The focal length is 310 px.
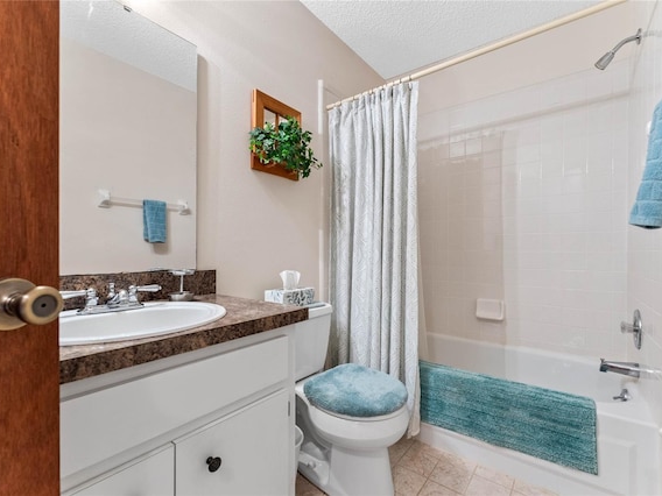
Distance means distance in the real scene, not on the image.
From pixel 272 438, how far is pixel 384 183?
1.25 meters

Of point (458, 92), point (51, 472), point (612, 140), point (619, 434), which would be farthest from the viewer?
point (458, 92)

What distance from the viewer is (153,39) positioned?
4.02 ft

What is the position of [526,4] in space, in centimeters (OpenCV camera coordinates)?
(107, -133, 166)

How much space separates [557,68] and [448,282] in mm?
1534

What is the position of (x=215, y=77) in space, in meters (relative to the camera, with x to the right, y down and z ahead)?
(-0.51, -0.75, 1.41)

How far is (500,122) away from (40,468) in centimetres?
251

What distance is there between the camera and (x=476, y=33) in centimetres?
188

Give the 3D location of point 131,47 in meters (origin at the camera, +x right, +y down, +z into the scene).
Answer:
(-0.72, -0.73, 1.17)

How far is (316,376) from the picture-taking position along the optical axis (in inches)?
56.1

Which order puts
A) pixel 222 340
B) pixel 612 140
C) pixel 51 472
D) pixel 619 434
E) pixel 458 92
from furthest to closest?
1. pixel 458 92
2. pixel 612 140
3. pixel 619 434
4. pixel 222 340
5. pixel 51 472

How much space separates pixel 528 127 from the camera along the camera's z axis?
6.49 feet

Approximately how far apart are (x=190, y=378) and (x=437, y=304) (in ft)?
6.41

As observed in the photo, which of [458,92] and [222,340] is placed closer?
[222,340]

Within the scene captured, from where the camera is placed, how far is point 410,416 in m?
1.58

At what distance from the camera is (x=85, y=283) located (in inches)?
41.6

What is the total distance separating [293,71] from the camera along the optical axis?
1769 millimetres

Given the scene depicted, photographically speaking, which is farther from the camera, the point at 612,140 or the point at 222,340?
the point at 612,140

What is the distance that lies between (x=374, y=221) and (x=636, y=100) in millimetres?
1402

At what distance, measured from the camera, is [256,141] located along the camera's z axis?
1.50 metres

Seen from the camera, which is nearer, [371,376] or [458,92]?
[371,376]

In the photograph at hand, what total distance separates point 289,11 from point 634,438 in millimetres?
2523

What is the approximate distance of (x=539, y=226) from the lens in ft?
6.40
